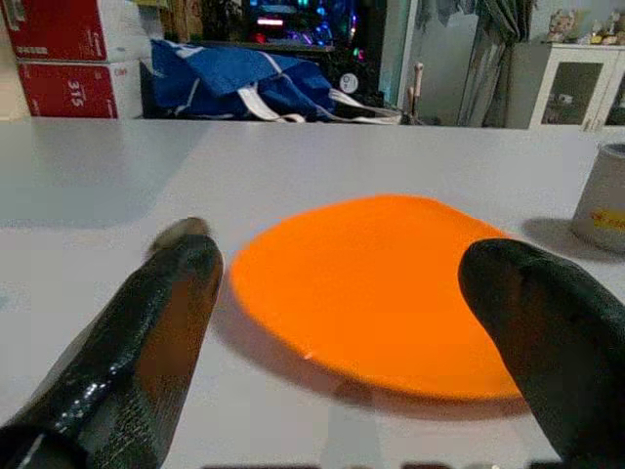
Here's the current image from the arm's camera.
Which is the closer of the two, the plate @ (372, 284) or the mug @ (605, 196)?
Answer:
The plate
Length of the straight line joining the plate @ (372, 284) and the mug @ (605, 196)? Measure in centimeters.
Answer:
Around 22.6 centimeters
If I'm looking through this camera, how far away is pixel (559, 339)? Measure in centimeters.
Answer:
Around 7.0 centimeters
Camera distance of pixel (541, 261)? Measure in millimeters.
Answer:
Around 79 millimeters
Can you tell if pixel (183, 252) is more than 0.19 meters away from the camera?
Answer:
No
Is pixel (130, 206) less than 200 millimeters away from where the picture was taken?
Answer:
No
